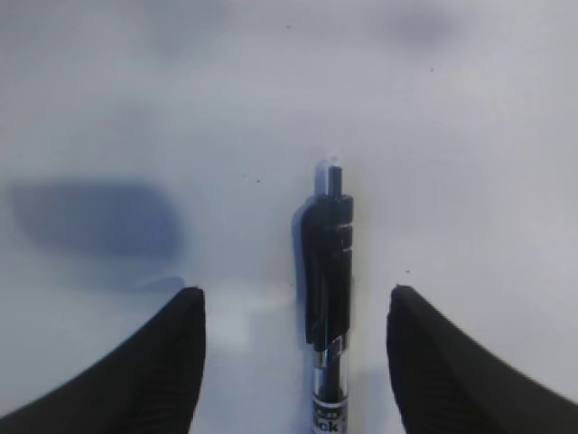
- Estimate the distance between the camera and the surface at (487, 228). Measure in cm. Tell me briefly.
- Somewhere near 14.2 cm.
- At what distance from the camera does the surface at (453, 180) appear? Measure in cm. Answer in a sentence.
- The surface at (453, 180) sits about 13.8 cm away.
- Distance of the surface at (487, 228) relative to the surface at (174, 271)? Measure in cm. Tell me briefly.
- Looks like 9.9 cm.
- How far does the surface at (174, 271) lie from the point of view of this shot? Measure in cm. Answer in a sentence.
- That's 13.7 cm.
